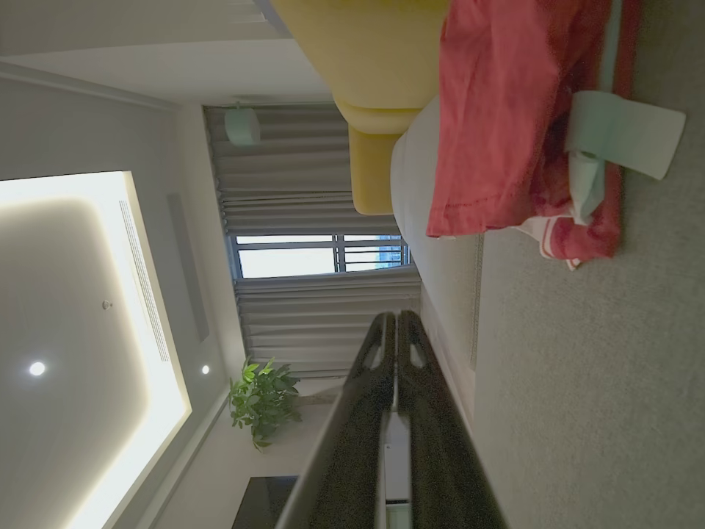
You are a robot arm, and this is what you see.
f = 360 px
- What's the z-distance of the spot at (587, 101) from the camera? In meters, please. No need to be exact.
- The spot at (587, 101) has a depth from the camera of 0.15 meters.
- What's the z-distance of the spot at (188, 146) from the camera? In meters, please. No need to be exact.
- The spot at (188, 146) has a depth from the camera of 3.69 meters.
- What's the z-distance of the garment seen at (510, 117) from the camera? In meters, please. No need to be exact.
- The garment seen at (510, 117) has a depth from the camera of 0.16 meters.
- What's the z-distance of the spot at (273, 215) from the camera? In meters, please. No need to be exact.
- The spot at (273, 215) has a depth from the camera of 3.90 meters.
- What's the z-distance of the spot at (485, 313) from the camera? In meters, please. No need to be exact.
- The spot at (485, 313) has a depth from the camera of 0.37 meters.
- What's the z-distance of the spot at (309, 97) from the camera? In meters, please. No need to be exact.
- The spot at (309, 97) has a depth from the camera of 3.25 meters.
